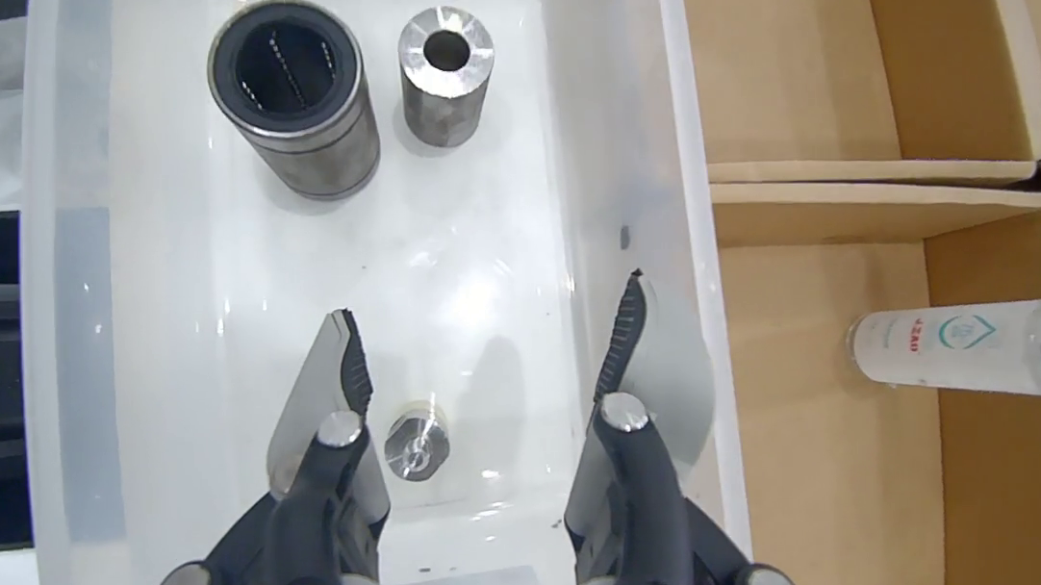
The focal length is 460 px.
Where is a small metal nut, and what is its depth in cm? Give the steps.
Location: (418, 453)
Edges: (417, 401), (417, 481)
Apparent size = 481 - 401 = 80 px
True size ~ 3.7 cm
Depth = focal length * true size / apparent size = 460 * 3.7 / 80 = 21.3 cm
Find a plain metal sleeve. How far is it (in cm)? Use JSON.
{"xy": [443, 76], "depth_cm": 17.9}
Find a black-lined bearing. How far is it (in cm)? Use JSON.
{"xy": [294, 95], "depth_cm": 18.5}
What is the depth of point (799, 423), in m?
0.243
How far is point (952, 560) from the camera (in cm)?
24.9
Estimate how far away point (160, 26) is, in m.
0.204
